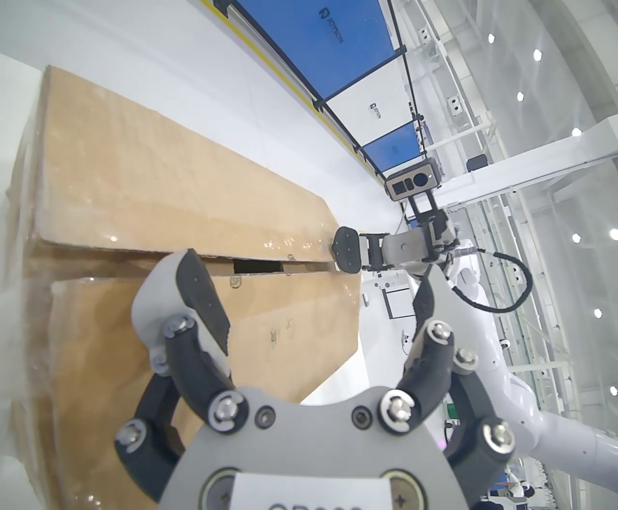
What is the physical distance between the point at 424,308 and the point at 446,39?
7648 millimetres

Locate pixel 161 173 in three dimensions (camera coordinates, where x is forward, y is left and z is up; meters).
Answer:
(0.144, 0.098, 0.053)

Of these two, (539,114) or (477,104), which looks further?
(477,104)

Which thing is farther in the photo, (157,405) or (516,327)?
(516,327)

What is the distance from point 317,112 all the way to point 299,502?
324.4 centimetres

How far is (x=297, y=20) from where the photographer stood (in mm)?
1812

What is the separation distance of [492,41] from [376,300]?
6329 mm

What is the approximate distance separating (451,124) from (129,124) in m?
6.697

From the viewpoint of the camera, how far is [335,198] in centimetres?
258.0

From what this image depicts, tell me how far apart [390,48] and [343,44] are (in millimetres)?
495

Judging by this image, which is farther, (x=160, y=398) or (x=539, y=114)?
(x=539, y=114)

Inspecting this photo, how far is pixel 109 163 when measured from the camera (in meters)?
0.118

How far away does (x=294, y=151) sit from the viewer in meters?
2.058

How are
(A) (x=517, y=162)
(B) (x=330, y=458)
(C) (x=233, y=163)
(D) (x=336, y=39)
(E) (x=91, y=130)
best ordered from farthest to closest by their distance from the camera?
(A) (x=517, y=162) > (D) (x=336, y=39) > (C) (x=233, y=163) > (E) (x=91, y=130) > (B) (x=330, y=458)

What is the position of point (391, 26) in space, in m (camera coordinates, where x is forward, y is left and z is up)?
(1.981, -0.703, 2.102)

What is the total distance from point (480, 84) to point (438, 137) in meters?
1.503

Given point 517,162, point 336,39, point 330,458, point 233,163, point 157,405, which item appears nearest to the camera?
point 330,458

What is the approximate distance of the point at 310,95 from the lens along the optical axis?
2.606m

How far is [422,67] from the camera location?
194.60 inches

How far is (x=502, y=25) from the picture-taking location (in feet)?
13.310

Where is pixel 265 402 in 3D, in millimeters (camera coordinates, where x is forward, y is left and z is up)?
(62, 13, -40)

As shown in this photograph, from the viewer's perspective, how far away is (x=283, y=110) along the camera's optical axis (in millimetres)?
2051

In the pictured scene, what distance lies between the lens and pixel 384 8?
181.7 centimetres
